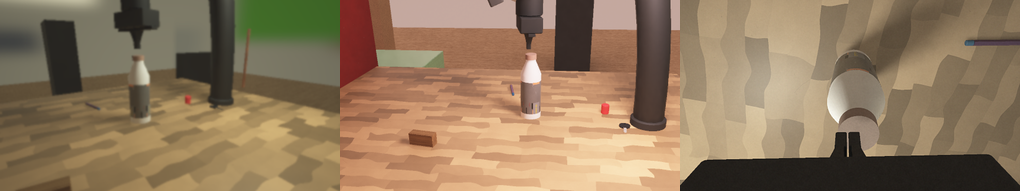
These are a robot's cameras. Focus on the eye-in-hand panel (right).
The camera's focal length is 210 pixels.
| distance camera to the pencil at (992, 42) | 0.29m. |
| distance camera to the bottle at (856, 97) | 0.17m. |
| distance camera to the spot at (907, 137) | 0.36m. |
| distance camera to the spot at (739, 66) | 0.31m. |
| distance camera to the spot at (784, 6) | 0.28m. |
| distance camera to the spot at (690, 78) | 0.32m. |
